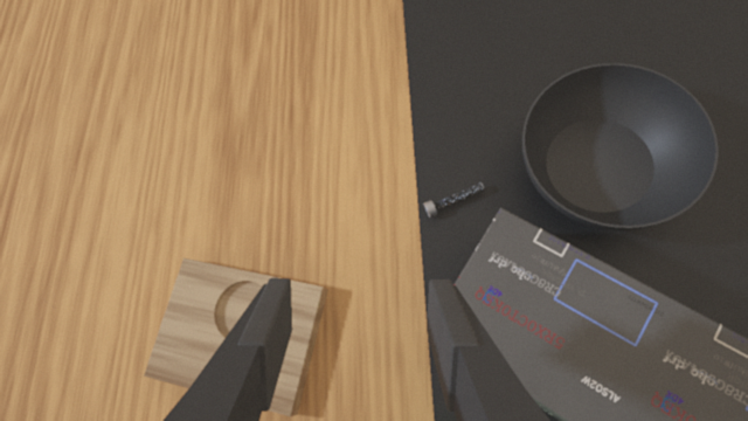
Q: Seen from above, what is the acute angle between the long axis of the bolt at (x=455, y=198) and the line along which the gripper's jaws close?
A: 22 degrees
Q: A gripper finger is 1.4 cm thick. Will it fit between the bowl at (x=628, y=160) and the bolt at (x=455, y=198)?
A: yes
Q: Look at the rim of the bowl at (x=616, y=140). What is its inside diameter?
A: 9.0 cm
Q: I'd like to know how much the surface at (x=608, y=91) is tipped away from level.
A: 58 degrees
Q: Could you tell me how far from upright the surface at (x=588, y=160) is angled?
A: 90 degrees
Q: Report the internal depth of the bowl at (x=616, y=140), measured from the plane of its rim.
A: 3.0 cm
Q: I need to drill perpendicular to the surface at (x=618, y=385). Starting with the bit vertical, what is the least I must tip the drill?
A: 0 degrees
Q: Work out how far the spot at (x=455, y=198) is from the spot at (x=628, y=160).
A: 9.9 cm
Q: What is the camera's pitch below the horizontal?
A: 70 degrees
